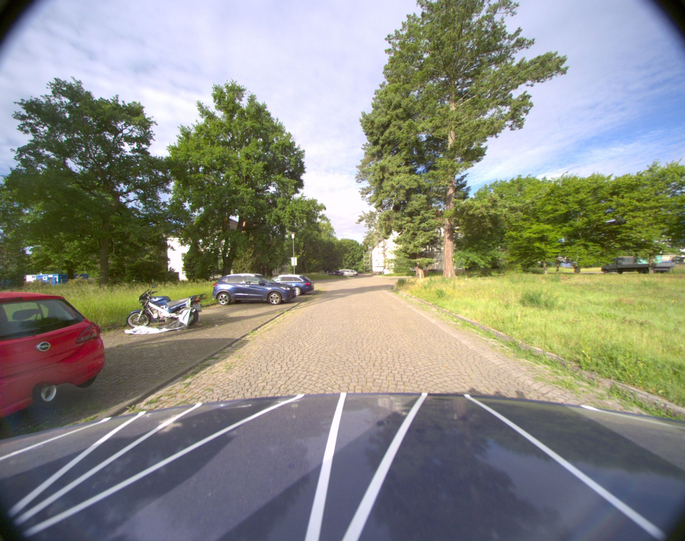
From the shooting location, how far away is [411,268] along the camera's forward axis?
58327mm

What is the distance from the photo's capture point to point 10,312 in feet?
8.91

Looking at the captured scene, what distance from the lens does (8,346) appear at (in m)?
2.62

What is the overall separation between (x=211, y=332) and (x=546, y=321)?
929 centimetres

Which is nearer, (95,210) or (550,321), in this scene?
(550,321)

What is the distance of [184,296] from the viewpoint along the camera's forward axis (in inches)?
465

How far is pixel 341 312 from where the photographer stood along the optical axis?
9.70 m

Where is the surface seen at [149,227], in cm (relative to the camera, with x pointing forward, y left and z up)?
(2155, 1745, 406)

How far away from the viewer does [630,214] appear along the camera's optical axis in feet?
66.9

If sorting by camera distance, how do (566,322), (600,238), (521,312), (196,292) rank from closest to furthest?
(566,322)
(521,312)
(196,292)
(600,238)

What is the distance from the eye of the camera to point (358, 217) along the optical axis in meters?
28.7

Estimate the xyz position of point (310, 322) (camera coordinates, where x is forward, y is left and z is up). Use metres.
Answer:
(7.94, 1.12, -1.64)

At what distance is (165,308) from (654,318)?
538 inches

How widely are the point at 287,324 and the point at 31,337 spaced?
555 cm

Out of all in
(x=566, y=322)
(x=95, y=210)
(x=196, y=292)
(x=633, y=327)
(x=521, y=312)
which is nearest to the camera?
(x=633, y=327)

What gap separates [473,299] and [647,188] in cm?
2597

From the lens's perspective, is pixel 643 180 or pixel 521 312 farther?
pixel 643 180

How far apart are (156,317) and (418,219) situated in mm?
21338

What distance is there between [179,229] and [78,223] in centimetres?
661

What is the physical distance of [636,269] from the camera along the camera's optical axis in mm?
30600

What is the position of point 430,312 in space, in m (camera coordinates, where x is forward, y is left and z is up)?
(9.50, -3.42, -1.56)

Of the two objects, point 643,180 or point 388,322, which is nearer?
point 388,322

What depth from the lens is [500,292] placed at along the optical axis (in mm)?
11180
